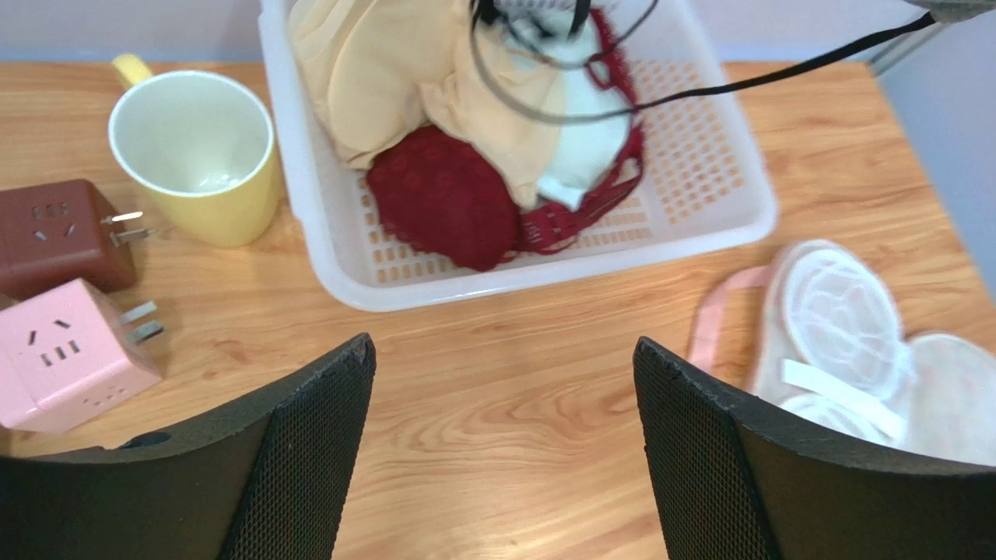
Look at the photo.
In a horizontally flipped print of this photo, which half, left or right, should you tell a friend to check for the yellow mug?

right

If every pixel's y were replaced by height minus y, which side would the yellow mug land on, right or left?

left

